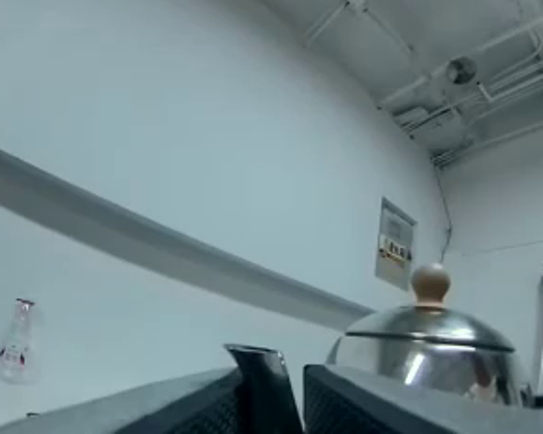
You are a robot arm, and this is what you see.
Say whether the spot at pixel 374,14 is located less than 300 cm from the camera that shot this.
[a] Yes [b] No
a
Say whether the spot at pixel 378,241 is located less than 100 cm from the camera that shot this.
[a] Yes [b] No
b
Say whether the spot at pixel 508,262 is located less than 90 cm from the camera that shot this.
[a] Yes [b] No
b
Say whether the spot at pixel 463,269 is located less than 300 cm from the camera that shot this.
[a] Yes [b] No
a
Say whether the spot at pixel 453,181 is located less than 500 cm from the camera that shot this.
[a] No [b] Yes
b
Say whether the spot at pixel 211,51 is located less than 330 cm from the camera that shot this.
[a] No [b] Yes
b
